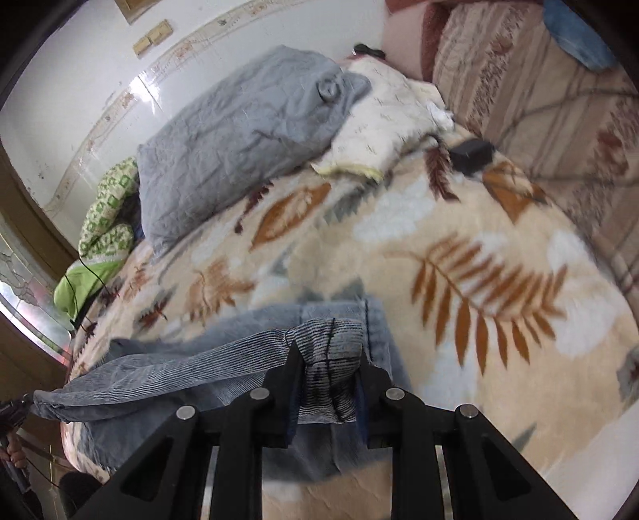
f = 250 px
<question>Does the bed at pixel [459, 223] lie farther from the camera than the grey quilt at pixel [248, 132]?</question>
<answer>no</answer>
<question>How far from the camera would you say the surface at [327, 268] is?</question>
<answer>about 27.5 centimeters</answer>
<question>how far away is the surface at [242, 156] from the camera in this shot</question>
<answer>about 41.7 centimeters</answer>
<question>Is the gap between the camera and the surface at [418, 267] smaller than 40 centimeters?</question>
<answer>yes</answer>
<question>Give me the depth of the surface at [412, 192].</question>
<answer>about 30.2 centimeters</answer>
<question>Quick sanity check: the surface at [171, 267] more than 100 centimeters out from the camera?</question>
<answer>no</answer>
